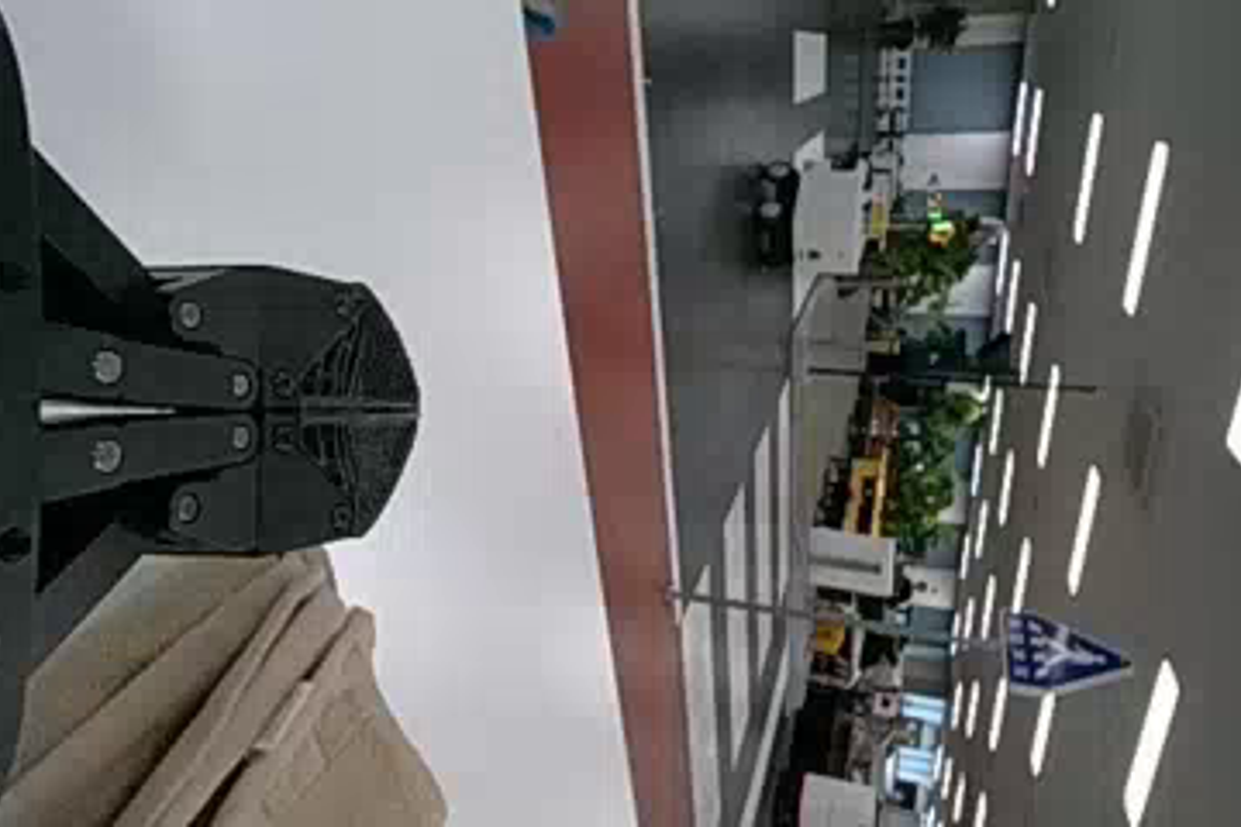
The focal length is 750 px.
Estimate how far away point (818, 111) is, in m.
7.35
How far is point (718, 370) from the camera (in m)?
4.48
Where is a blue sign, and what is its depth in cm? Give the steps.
Pixel: (1060, 663)
Endpoints: (1008, 654), (1125, 654)
Apparent size = 1125 − 1008 = 117 px
Real size ≈ 45.4 cm
Distance = focal length × real size / apparent size = 750 × 45.4 / 117 = 291.0 cm
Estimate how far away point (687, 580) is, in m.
4.16
